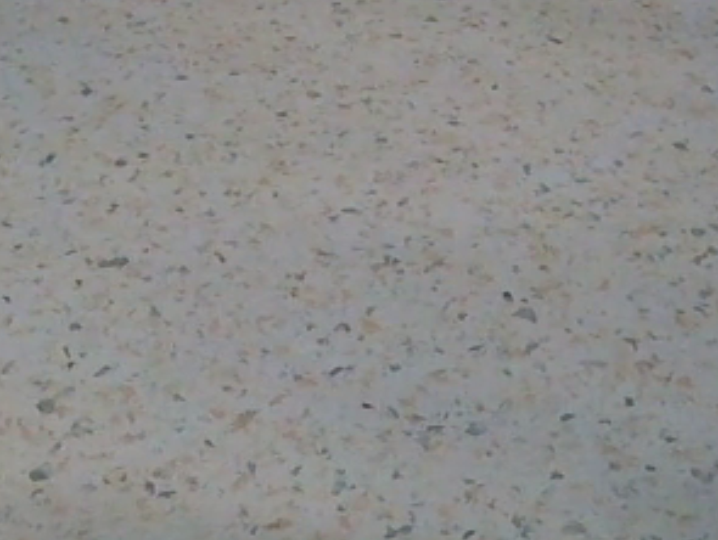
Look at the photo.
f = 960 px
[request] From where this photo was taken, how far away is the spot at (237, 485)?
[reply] 193 mm.
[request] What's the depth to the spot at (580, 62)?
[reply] 298 mm.
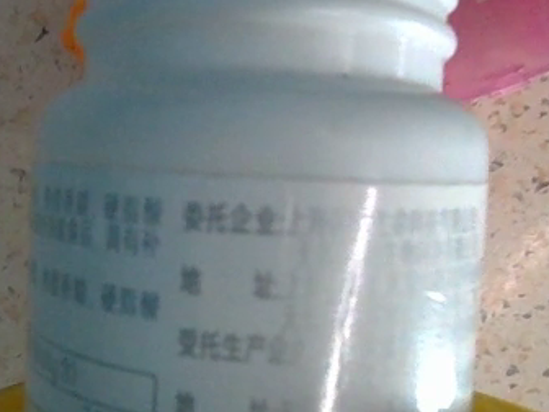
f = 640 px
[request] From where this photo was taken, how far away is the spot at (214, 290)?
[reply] 48 mm.
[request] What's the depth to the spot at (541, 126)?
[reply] 144 mm.
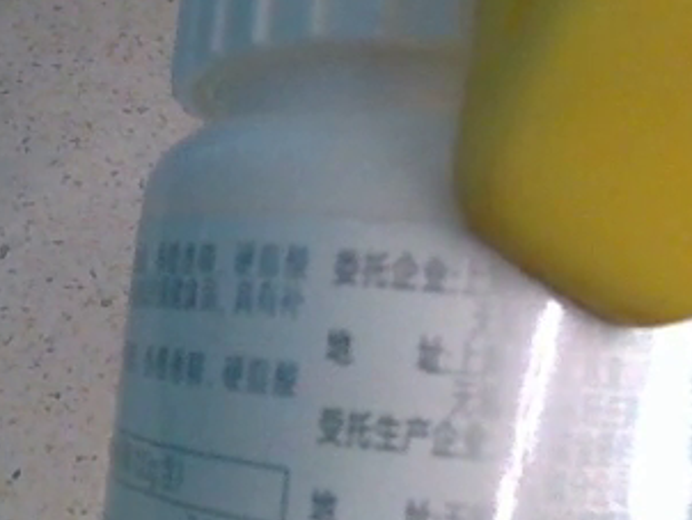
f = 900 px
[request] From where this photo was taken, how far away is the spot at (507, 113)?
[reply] 46 mm.
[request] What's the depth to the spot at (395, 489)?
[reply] 51 mm.
